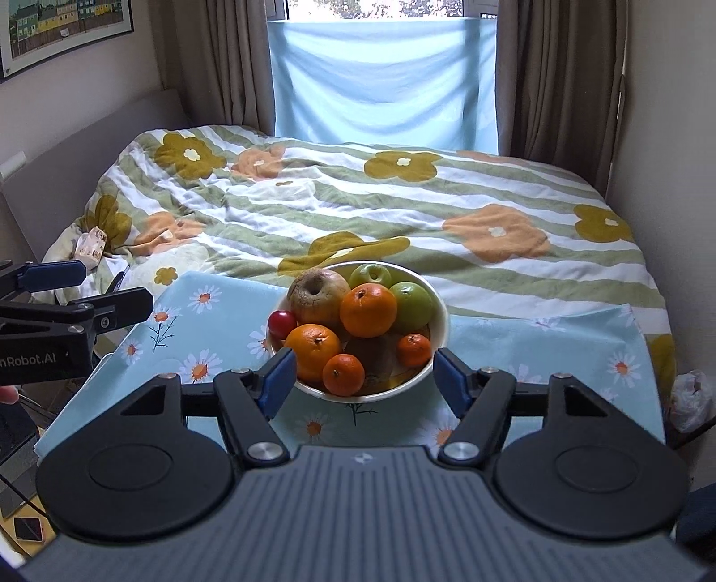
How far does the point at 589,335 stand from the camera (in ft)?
1.153

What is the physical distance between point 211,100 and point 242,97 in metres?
0.169

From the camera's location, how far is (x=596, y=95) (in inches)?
37.78

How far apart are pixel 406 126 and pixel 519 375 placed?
4.647ft

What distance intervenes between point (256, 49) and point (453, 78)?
938 mm

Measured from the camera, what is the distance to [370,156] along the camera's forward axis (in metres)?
1.189

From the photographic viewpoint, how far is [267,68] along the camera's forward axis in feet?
4.459

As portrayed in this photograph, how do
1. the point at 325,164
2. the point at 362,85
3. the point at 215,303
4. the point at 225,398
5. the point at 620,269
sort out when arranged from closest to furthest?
the point at 225,398, the point at 215,303, the point at 620,269, the point at 325,164, the point at 362,85

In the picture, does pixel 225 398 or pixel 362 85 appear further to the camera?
pixel 362 85

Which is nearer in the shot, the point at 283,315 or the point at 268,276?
the point at 283,315

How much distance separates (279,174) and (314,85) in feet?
2.092

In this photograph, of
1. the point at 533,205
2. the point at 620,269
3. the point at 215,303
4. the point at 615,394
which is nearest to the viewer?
the point at 615,394

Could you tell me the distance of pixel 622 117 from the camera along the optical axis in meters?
0.908

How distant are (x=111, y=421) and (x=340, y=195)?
0.994 meters

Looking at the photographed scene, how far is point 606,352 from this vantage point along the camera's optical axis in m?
0.324

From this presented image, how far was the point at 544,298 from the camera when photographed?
63.1cm

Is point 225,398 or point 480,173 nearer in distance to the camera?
point 225,398

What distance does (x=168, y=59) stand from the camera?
1.259 meters

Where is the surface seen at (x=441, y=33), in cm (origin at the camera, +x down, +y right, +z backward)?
(-106.7, 35.1, -115.0)

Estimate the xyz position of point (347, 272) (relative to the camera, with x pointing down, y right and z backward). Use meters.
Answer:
(-0.005, -0.018, -0.426)

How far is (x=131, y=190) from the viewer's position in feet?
3.215

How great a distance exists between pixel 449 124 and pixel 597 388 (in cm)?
142.1

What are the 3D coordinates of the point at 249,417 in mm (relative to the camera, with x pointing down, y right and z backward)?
(33, -27, -70)
